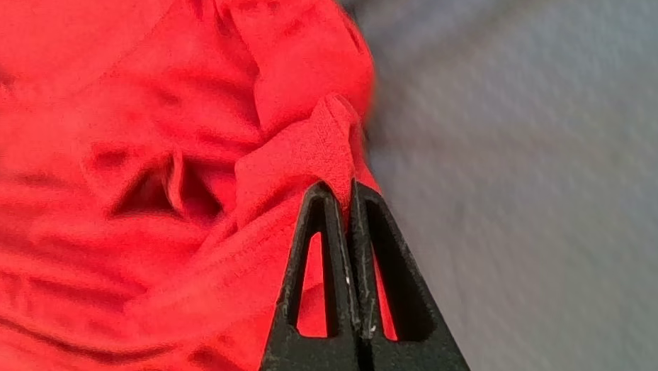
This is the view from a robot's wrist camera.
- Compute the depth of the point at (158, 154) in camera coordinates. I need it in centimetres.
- The camera is 19.3 cm from the point at (158, 154).
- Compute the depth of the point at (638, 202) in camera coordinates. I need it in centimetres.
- The camera is 19.0 cm from the point at (638, 202).
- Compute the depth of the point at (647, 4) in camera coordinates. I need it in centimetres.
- The camera is 18.2 cm from the point at (647, 4).
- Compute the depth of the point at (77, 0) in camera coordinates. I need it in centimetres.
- The camera is 20.4 cm from the point at (77, 0).
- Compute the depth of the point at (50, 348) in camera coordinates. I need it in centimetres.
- The camera is 20.1 cm from the point at (50, 348).
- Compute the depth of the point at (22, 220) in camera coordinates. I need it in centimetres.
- The camera is 21.3 cm from the point at (22, 220).
